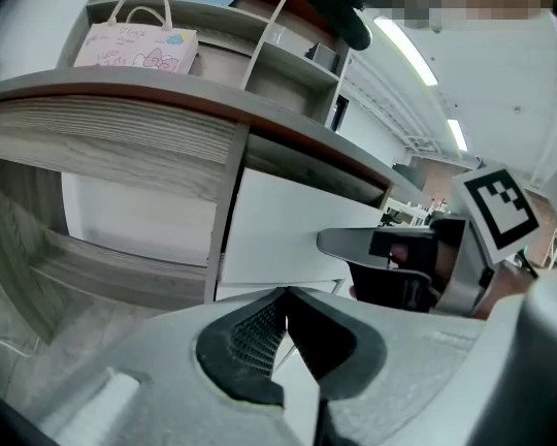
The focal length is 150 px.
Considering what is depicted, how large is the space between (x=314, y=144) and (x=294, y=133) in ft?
0.066

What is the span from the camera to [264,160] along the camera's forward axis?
5.75 inches

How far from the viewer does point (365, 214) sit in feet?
0.557

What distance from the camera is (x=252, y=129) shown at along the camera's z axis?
4.77 inches

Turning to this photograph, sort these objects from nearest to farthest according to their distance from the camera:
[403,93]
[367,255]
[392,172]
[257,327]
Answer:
[257,327] < [367,255] < [392,172] < [403,93]

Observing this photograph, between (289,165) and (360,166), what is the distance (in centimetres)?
7.2

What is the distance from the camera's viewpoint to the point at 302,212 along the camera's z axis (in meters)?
0.142

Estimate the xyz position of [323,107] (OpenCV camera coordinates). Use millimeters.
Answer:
(140, -366, 406)

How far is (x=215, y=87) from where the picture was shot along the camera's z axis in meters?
0.065

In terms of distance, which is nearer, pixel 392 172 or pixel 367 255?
pixel 367 255

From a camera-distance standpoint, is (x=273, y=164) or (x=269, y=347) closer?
(x=269, y=347)

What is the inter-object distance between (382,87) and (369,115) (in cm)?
123.2

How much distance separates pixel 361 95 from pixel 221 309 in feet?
13.675

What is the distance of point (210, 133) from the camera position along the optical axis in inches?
4.31

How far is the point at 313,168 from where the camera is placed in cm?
16.0

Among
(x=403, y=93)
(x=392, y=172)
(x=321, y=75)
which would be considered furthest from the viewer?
(x=403, y=93)

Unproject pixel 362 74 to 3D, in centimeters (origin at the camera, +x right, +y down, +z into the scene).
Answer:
(150.3, -268.0, 186.9)

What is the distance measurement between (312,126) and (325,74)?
45.2cm

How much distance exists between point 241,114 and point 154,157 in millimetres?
84

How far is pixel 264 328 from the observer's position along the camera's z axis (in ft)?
0.268

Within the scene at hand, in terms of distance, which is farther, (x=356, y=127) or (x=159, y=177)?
(x=356, y=127)

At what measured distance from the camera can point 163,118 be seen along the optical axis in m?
0.092

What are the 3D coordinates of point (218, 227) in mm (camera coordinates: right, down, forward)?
(-59, 5, 148)
